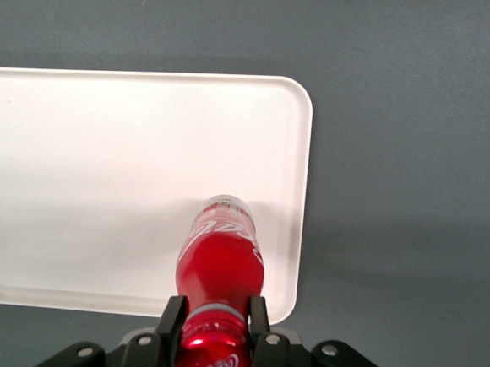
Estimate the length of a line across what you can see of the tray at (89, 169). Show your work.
True size ≈ 26.8 cm
Edges: (126, 313), (136, 73)
Apparent size = sqrt((136 - 126)^2 + (313 - 73)^2) = 240 px
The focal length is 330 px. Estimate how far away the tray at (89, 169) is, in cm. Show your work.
Depth = focal length * true size / apparent size = 330 * 26.8 / 240 = 36.9 cm
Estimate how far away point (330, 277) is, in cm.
36.5
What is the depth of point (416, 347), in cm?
37.7
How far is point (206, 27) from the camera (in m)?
0.317
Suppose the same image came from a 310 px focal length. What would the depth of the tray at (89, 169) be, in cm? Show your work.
Depth = focal length * true size / apparent size = 310 * 26.8 / 240 = 34.6 cm
